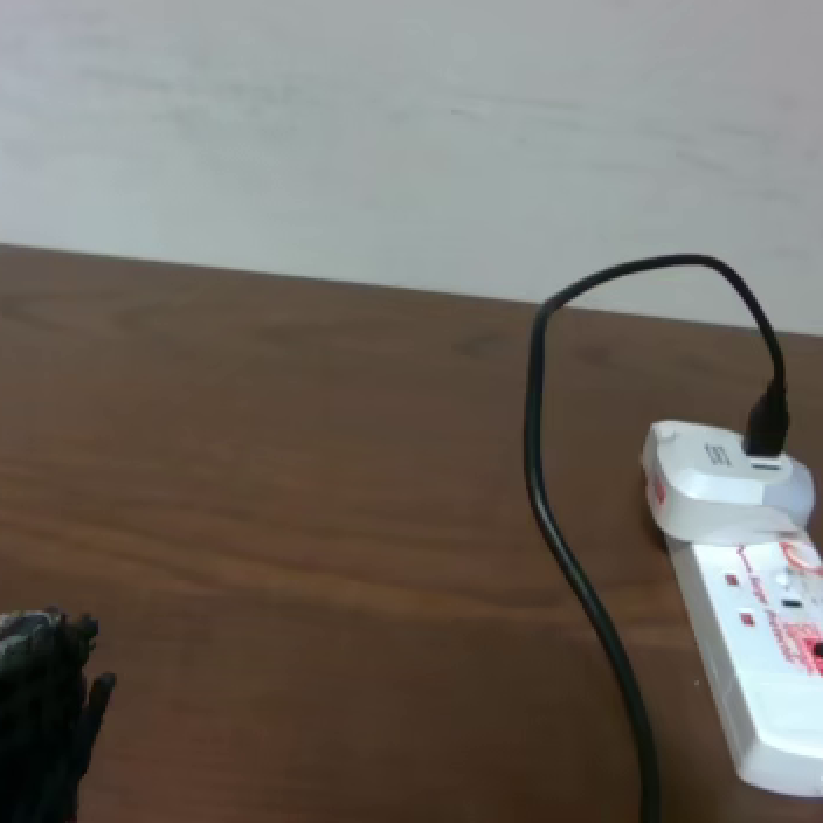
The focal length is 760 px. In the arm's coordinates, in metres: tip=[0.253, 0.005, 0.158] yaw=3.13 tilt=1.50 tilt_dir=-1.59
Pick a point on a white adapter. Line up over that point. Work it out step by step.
White adapter: pixel (728, 499)
Going straight down, the gripper lands: below the image
Offset right in the image ≈ 0.131 m
Offset up in the image ≈ 0.202 m
Image right, in the arm's axes = (cos(yaw), sin(yaw)) = (cos(3.13), sin(3.13)) = (-1.000, 0.012)
Image up, in the arm's axes = (-sin(yaw), cos(yaw)) = (-0.012, -1.000)
Move = offset right × image right + offset up × image up = 0.131 × (-1.000, 0.012) + 0.202 × (-0.012, -1.000) = (-0.133, -0.200) m
New position = tip + move = (0.253, 0.005) + (-0.133, -0.200) = (0.120, -0.195) m
Length of the move = √((-0.133)² + (-0.200)²) = 0.240 m
Already lined up (within 0.02 m)? 0.240 ≥ 0.02, so no
